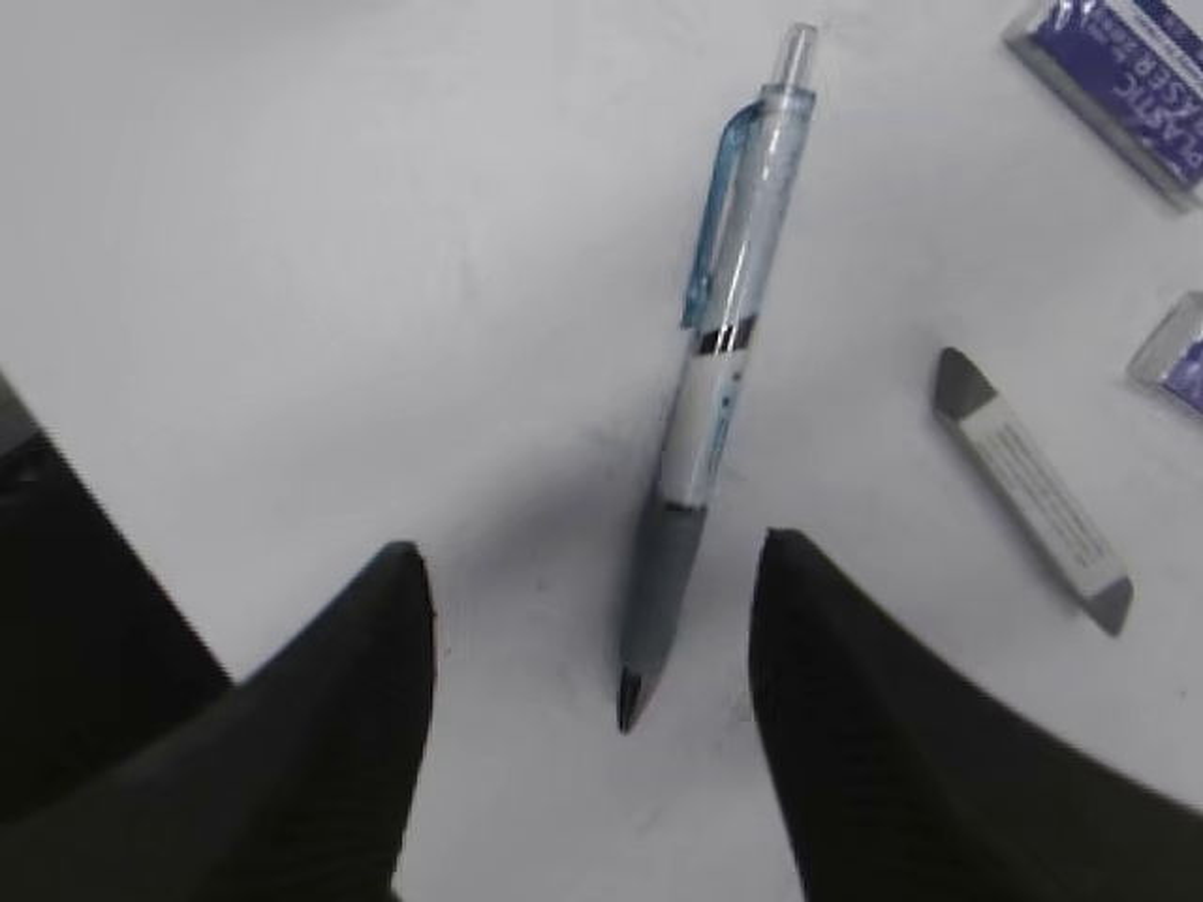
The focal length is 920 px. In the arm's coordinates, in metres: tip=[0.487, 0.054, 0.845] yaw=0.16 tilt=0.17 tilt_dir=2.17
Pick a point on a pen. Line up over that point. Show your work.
Pen: at (717, 367)
Spot straight below the gripper: (614, 454)
Offset right in the image ≈ 0.019 m
Offset up in the image ≈ 0.019 m
Image right, in the arm's axes = (cos(yaw), sin(yaw)) = (cos(0.16), sin(0.16)) = (0.987, 0.159)
Image up, in the arm's axes = (-sin(yaw), cos(yaw)) = (-0.159, 0.987)
Move = offset right * image right + offset up * image up = 0.019 * (0.987, 0.159) + 0.019 * (-0.159, 0.987) = (0.016, 0.022) m
Goal = tip + move = (0.487, 0.054) + (0.016, 0.022) = (0.503, 0.076) m
Distance to move = sqrt(0.016^2 + 0.022^2) = 0.027 m
Lined up already (within 0.02 m)? 0.027 >= 0.02, so no
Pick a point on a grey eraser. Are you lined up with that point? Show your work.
Grey eraser: at (1032, 493)
Spot straight below the gripper: (614, 454)
Offset right in the image ≈ 0.081 m
Offset up in the image ≈ -0.006 m
Image right, in the arm's axes = (cos(yaw), sin(yaw)) = (cos(0.16), sin(0.16)) = (0.987, 0.159)
Image up, in the arm's axes = (-sin(yaw), cos(yaw)) = (-0.159, 0.987)
Move = offset right * image right + offset up * image up = 0.081 * (0.987, 0.159) + (-0.006) * (-0.159, 0.987) = (0.081, 0.007) m
Goal = tip + move = (0.487, 0.054) + (0.081, 0.007) = (0.568, 0.061) m
Distance to move = sqrt(0.081^2 + 0.007^2) = 0.081 m
Lined up (within 0.02 m)? 0.081 >= 0.02, so no
